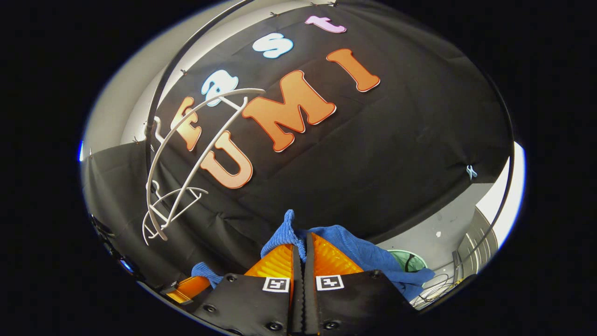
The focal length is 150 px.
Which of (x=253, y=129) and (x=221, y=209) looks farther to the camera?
(x=221, y=209)

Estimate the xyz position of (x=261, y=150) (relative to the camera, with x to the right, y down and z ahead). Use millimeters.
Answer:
(-183, -118, 682)

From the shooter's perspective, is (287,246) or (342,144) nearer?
(287,246)

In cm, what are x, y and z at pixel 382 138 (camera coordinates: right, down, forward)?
(40.0, -18.6, 63.1)

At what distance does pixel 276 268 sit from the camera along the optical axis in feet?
0.275

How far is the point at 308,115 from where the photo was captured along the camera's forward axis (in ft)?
1.999

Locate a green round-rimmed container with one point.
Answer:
(405, 259)

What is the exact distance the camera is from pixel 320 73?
540 millimetres

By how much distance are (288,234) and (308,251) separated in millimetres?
29

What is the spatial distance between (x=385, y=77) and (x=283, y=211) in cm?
101.2

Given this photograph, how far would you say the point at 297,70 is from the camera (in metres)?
0.544

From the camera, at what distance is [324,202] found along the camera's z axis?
0.805 m

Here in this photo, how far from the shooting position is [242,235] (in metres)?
0.829

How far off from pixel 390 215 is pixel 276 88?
1101 millimetres

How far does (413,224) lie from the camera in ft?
2.796

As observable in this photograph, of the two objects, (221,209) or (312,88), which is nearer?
(312,88)

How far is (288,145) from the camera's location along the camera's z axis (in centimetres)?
66.7

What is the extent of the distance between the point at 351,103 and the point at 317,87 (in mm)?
172
